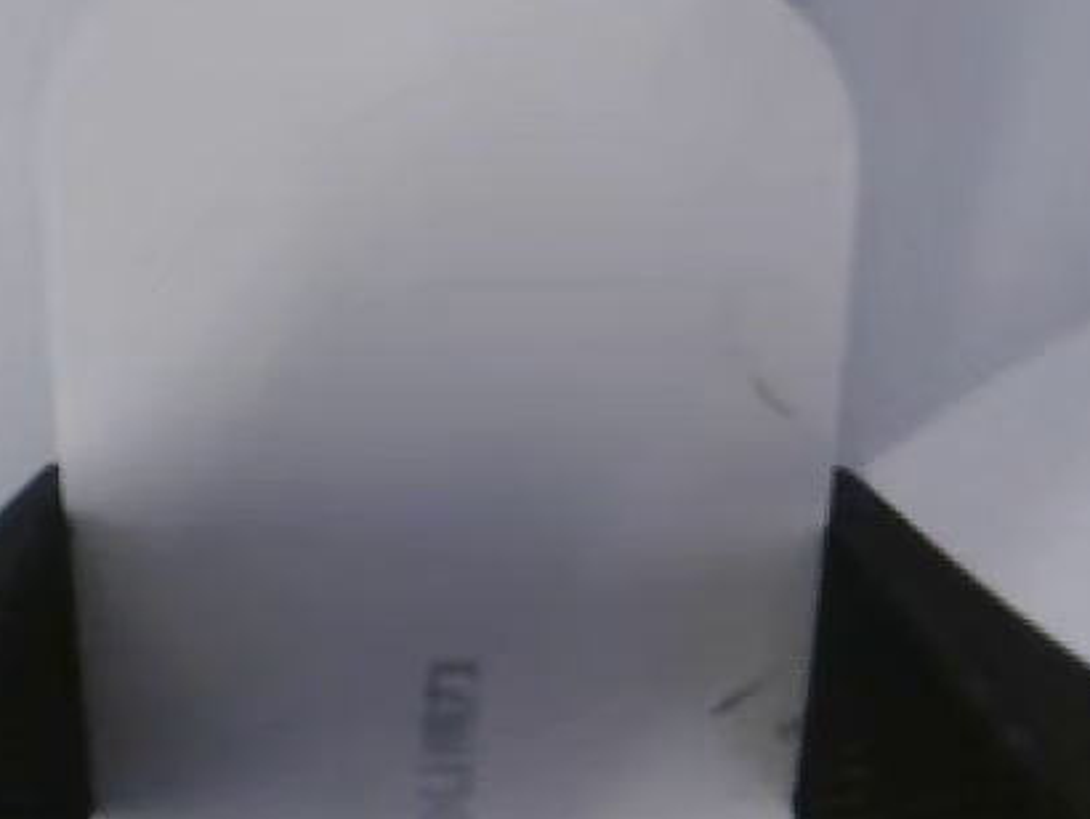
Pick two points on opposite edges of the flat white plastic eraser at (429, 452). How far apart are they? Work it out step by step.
Real size ≈ 6.2 cm
Opposite edges: (59, 452), (833, 452)
Size in pixels = 833 − 59 = 774 px
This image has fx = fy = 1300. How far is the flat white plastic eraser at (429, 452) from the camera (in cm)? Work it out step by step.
Distance from the camera = focal length × real size / size in pixels = 1300 × 6.2 / 774 = 10.4 cm
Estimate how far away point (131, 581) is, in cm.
10.6
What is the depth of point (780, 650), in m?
0.106
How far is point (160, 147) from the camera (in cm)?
9.8
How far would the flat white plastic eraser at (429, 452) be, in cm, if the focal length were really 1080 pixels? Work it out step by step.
Distance from the camera = focal length × real size / size in pixels = 1080 × 6.2 / 774 = 8.7 cm
